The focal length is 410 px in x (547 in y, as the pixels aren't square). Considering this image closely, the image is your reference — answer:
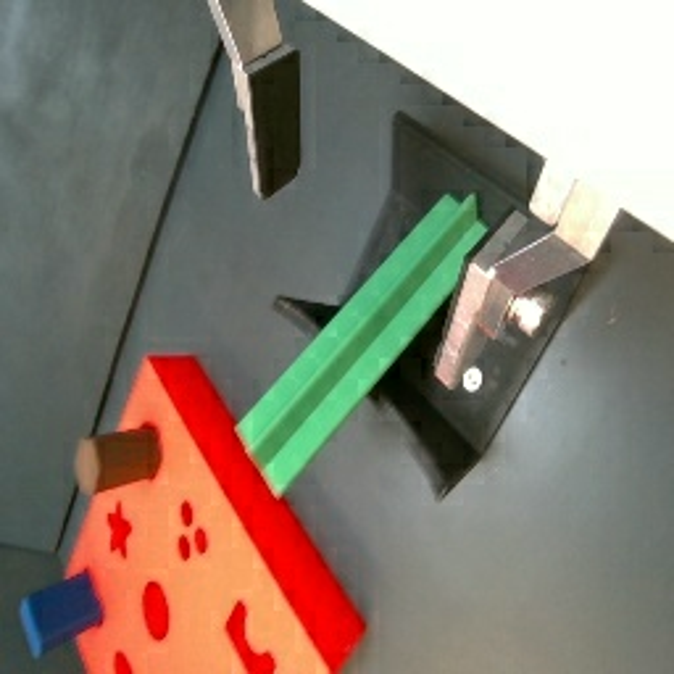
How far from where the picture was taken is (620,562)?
0.207 m

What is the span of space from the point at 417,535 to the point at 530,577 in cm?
6.7

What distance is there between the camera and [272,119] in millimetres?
140

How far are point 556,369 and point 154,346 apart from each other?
0.355 metres

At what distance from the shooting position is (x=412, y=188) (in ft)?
0.842

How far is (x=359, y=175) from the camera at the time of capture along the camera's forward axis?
0.292 meters

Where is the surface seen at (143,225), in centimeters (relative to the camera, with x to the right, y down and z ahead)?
(-18.1, -8.4, 40.0)

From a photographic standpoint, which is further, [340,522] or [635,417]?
[340,522]

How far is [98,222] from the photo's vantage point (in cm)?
39.2

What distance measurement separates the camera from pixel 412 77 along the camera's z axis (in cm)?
27.2

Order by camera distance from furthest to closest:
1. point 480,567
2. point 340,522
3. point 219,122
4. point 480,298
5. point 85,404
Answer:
point 85,404 > point 219,122 > point 340,522 > point 480,567 > point 480,298

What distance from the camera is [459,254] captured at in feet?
0.706

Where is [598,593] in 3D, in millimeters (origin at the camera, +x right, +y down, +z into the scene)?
(140, 99, 212)

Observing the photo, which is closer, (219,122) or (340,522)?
(340,522)

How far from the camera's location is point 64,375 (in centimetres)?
43.6

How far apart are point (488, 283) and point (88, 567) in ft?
1.380

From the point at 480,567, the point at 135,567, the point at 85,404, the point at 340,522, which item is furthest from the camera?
the point at 85,404

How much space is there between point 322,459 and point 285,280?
107mm

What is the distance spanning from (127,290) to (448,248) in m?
0.336

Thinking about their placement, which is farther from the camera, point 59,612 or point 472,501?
point 59,612

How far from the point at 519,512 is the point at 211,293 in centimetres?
27.4

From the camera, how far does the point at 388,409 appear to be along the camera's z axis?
21.5 cm

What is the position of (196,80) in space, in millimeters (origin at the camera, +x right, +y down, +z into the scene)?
(-119, -174, 366)
